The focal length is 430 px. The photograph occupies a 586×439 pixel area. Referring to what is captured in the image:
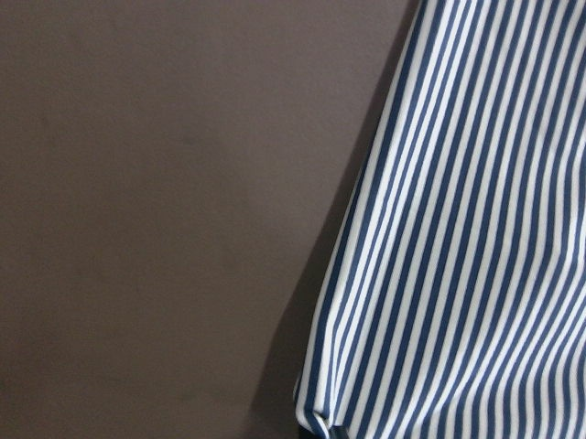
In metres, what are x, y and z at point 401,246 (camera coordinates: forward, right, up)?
(0.169, 0.043, -0.010)

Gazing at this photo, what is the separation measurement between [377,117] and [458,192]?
0.046 metres

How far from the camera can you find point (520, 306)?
0.575ft

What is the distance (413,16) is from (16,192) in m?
0.158

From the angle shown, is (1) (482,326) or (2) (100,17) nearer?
(2) (100,17)

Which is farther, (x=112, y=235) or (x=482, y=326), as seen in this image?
(x=482, y=326)

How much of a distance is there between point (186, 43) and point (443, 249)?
0.411 feet

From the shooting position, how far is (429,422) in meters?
0.171

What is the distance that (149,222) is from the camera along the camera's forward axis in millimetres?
153

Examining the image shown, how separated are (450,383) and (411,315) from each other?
33 mm

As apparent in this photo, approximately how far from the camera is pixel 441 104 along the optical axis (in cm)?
17.1

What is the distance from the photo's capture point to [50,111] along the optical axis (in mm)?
146

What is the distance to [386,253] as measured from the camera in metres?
0.168

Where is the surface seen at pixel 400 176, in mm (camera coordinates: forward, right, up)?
(167, 42, 18)

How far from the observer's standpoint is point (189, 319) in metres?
0.158

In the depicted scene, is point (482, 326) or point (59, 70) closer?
point (59, 70)

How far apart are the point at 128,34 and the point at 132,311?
0.322ft

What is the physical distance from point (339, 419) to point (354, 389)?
1.3cm

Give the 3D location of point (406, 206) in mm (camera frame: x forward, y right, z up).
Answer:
(169, 45, 6)

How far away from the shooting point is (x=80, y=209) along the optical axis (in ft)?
0.490

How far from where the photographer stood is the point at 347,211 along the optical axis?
0.538ft
